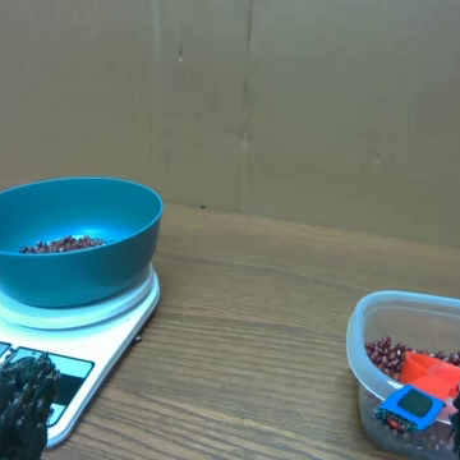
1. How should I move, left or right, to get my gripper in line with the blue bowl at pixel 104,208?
It's left for the blue bowl at pixel 104,208.
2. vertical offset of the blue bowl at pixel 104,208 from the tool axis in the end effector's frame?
Go 97 millimetres down.
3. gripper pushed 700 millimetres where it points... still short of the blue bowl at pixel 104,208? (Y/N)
N
